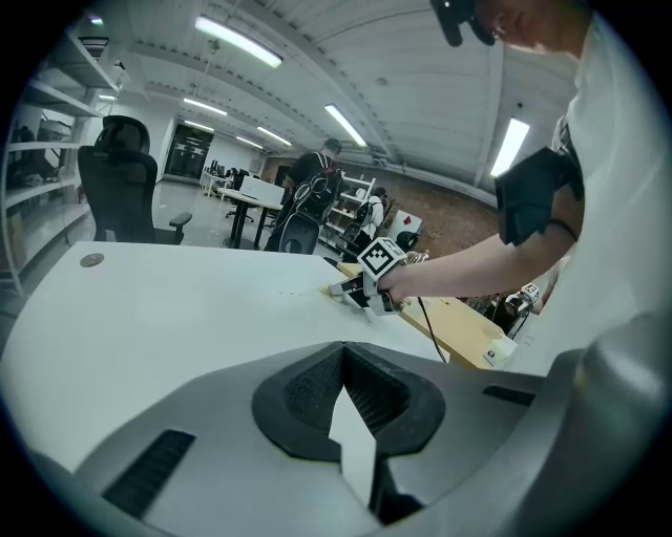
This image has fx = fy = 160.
**How far would I have to move to get from the point at (433, 192) to the point at (266, 318) in a straight line?
a. 4.18 m
b. 2.49 m**
a. 4.18 m

**How far would I have to move to get from the point at (454, 152) to the point at (443, 223) in a straight line?
a. 1.50 m
b. 0.92 m**
a. 1.50 m

**How far would I have to move to get from the point at (408, 157) to the point at (279, 153) in a straight line?
a. 1.94 m
b. 8.93 m
c. 0.90 m
d. 4.16 m**
d. 4.16 m

